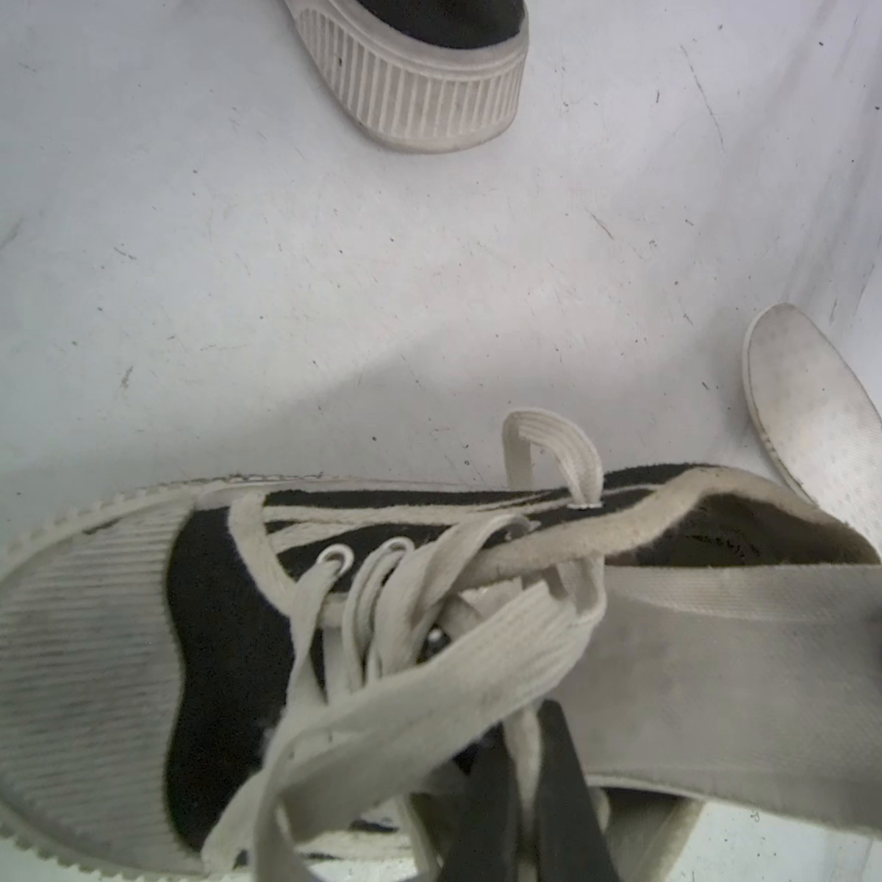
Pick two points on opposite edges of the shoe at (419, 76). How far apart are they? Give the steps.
Actual size: about 7.2 cm
Edge pixels: (322, 76), (522, 76)
Apparent size = 522 - 322 = 200 px
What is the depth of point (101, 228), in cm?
15.2
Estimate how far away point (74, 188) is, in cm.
15.2
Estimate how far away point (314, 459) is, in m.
0.162
